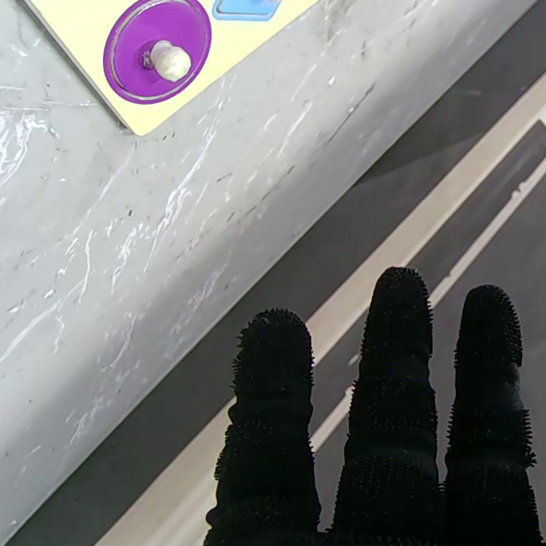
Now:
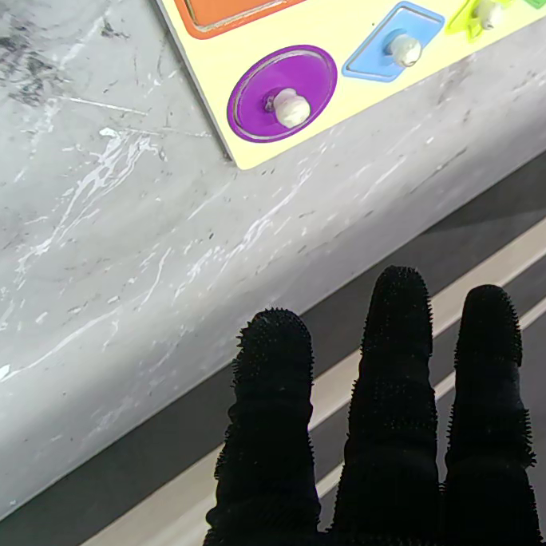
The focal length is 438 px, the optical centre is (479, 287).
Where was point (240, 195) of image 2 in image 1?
[147, 164]
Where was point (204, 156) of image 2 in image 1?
[97, 126]
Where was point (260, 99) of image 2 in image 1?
[136, 56]
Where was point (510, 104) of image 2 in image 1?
[408, 31]
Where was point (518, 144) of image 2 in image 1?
[429, 74]
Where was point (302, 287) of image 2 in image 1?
[243, 258]
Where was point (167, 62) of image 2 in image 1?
[27, 30]
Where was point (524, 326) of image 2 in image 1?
[474, 255]
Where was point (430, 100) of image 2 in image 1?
[319, 36]
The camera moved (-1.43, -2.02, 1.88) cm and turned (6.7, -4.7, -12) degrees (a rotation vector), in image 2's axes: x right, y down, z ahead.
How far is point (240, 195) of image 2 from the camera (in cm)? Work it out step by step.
In image 1: (147, 164)
Lens distortion: small
Without the rotation = (147, 164) rotated by (-6.7, 4.7, 12) degrees = (234, 166)
Shift in y = 166 - 195 = -29 px
Pixels from centre = 166 - 287 = -121 px
Depth = (focal length * move down - pixels from centre * move ahead) / shift = (438 * (-2.02) - (-121) * 1.88) / (-29) = (-884.76 - (-227.48)) / (-29) = -657.28 / (-29) = 22.7 cm
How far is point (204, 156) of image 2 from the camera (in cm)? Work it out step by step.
In image 1: (97, 126)
Lens distortion: too large to triangulate
Depth ~ 18.1 cm
